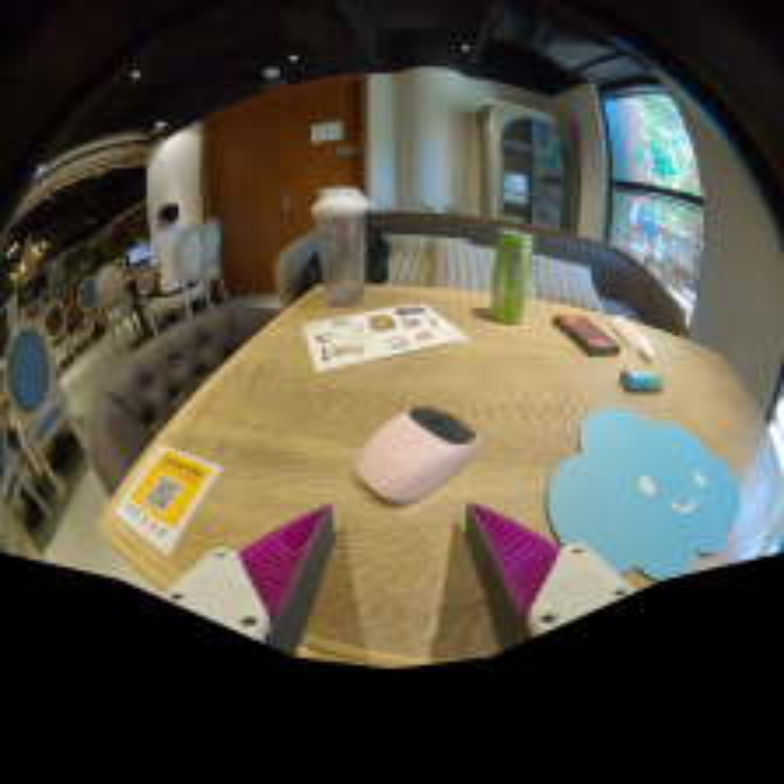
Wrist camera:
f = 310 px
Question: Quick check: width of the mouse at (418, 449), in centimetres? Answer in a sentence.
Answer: In reality, the mouse at (418, 449) is 6 centimeters wide.

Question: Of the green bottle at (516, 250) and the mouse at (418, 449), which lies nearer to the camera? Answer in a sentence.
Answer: Of the green bottle at (516, 250) and the mouse at (418, 449), the shallower in depth is the mouse.

